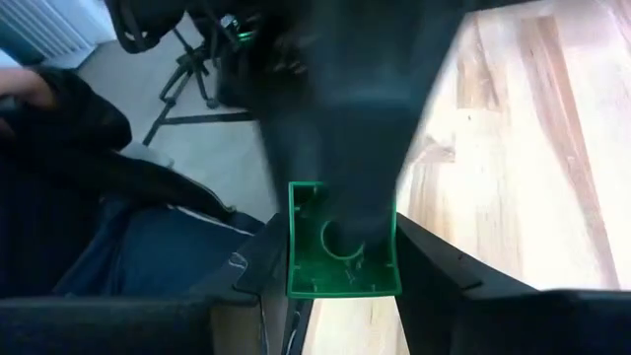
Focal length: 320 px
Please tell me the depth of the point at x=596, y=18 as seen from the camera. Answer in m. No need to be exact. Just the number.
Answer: 0.3
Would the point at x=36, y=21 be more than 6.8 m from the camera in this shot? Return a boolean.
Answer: False
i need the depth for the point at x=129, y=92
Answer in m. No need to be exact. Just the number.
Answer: 2.5
